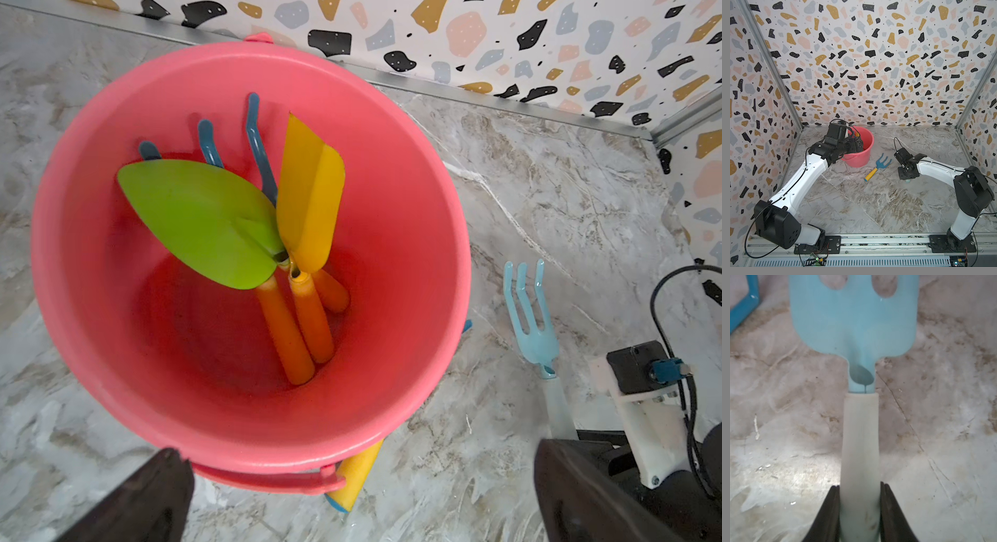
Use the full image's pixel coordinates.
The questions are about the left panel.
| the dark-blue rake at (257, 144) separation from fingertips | 202 millimeters |
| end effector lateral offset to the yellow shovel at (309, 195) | 31 millimeters left |
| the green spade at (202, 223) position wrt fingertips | 93 millimeters left, 14 millimeters up, 131 millimeters forward |
